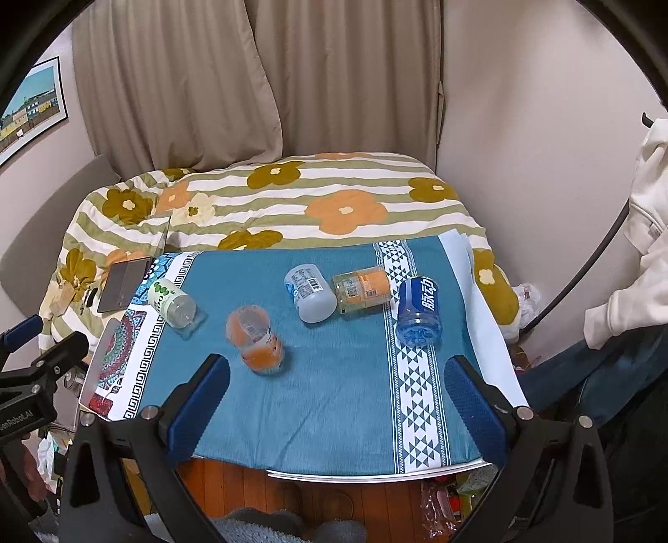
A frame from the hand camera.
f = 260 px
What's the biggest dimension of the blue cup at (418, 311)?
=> 10.4 centimetres
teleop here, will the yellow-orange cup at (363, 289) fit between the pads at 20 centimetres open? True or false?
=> True
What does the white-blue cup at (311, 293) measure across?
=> 5.6 centimetres
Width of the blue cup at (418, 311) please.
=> 5.7 centimetres
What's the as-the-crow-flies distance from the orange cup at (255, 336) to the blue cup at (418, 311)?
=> 20.8 centimetres
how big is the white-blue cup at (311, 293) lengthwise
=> 9.0 centimetres
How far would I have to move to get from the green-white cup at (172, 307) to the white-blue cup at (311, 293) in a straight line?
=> 23.0 centimetres
